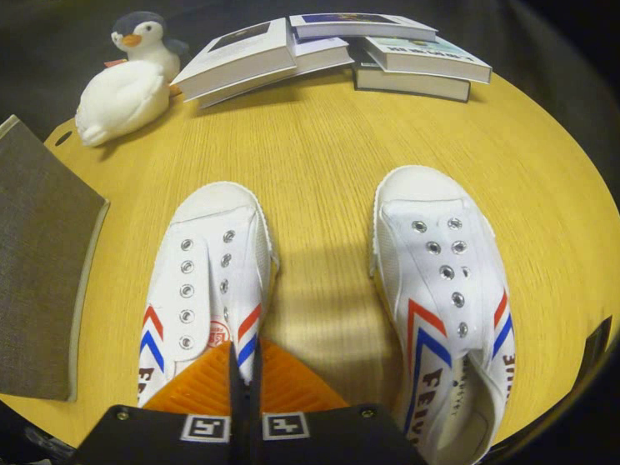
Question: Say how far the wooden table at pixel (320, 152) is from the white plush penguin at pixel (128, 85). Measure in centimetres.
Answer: 30.5 cm

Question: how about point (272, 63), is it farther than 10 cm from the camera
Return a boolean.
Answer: True

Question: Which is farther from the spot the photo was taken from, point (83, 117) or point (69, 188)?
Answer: Point (83, 117)

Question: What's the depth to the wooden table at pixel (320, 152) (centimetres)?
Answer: 26.2 cm

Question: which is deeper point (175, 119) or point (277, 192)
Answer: Point (175, 119)

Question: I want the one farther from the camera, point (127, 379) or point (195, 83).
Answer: Point (195, 83)

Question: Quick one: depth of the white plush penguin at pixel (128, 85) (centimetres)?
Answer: 27.7 cm

